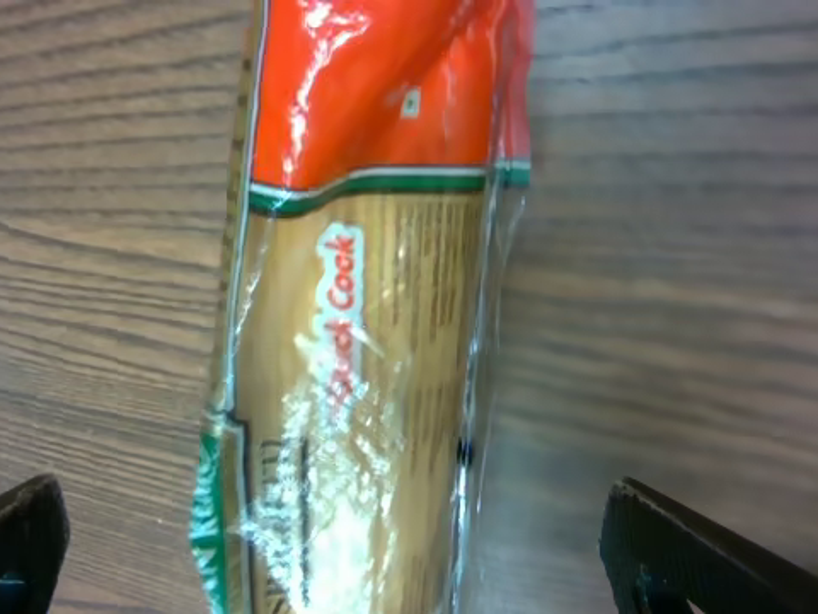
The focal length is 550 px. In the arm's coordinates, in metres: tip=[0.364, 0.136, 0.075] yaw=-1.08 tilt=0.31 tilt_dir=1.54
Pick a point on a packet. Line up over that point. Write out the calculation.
Packet: pixel (370, 292)
Spot straight below the gripper: (405, 346)
Gap right in the image ≈ 0.001 m
Gap up in the image ≈ 0.032 m
Image right, in the arm's axes = (cos(yaw), sin(yaw)) = (cos(-1.08), sin(-1.08)) = (0.471, -0.882)
Image up, in the arm's axes = (-sin(yaw), cos(yaw)) = (0.882, 0.471)
Move = gap right · image right + gap up · image up = 0.001 · (0.471, -0.882) + 0.032 · (0.882, 0.471) = (0.029, 0.014) m
New position = tip + move = (0.364, 0.136) + (0.029, 0.014) = (0.393, 0.150) m
Length of the move = √(0.029² + 0.014²) = 0.032 m
Lined up before the move (within 0.02 m)? 0.032 ≥ 0.02, so no
